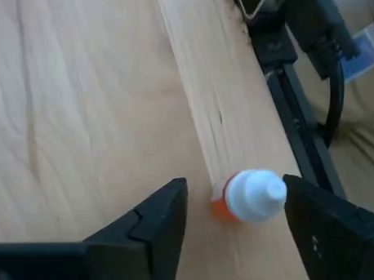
Question: Estimate the camera's range to the black frame rail located at (305, 142). Answer in inches. Digits only.
Answer: 5.3

Question: Before grasping the black frame rail located at (305, 142), should you move the gripper right? (Y/N)
Answer: Y

Question: In the gripper frame, how far must I translate up or down so I'm aligned with the black frame rail located at (305, 142), in inches? Digits only. Positive means up.
Answer: +0.3

